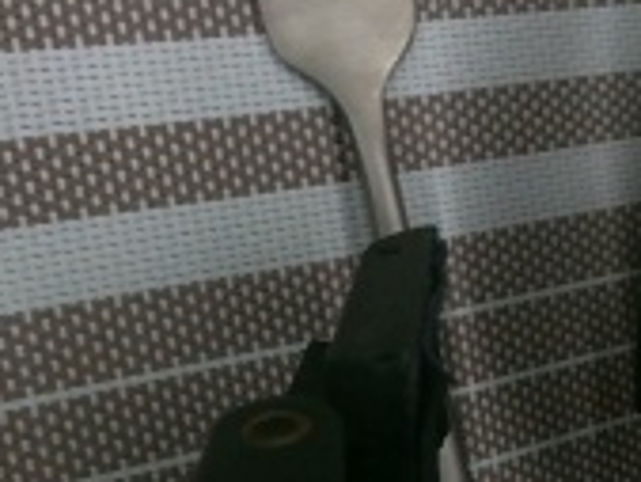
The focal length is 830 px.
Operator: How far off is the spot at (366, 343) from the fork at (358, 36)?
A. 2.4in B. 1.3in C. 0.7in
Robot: A
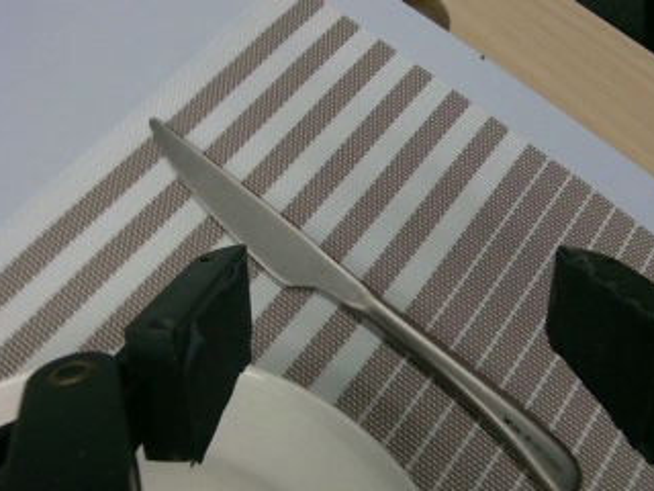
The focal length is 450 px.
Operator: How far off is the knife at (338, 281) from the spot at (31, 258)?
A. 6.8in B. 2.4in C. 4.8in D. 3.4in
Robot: C
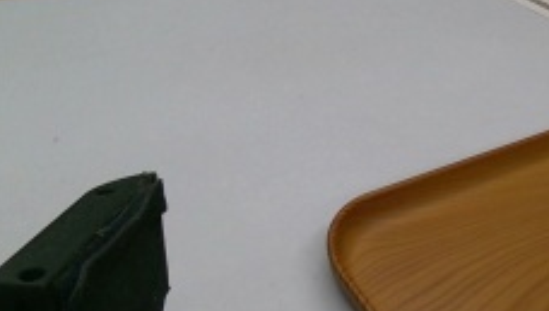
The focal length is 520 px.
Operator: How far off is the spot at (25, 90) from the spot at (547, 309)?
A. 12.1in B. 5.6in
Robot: A
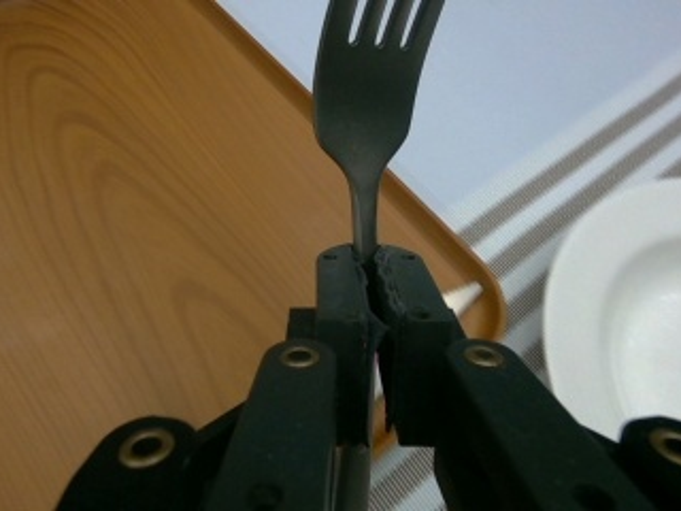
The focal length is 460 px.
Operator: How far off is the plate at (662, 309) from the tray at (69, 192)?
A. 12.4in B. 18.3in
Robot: A
